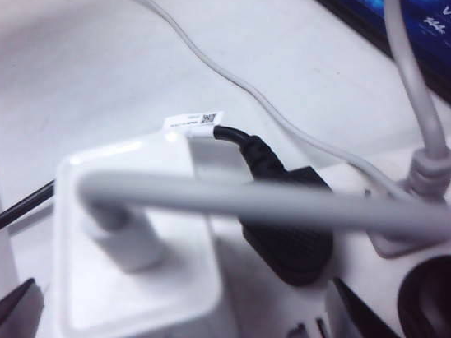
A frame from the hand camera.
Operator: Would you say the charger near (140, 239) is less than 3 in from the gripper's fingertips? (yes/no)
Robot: Yes
